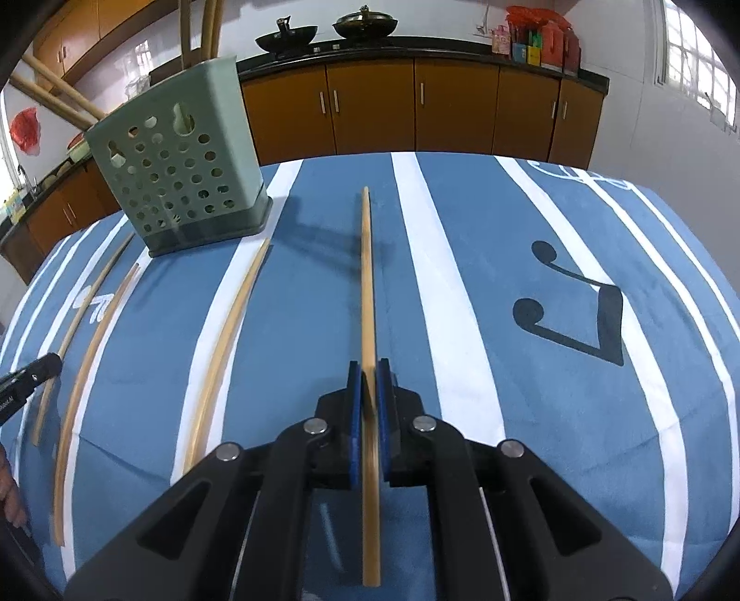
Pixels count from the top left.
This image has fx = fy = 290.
[request] what's the gap in depth from pixel (168, 162) to pixel (555, 172)
(A) 5.2 inches
(B) 10.8 inches
[reply] A
[request] Can you see whether pixel (331, 451) or pixel (596, 357) is farther from the camera?
(A) pixel (596, 357)
(B) pixel (331, 451)
[reply] A
[request] Farther one, pixel (140, 387) or pixel (478, 217)?
(A) pixel (478, 217)
(B) pixel (140, 387)
[reply] A
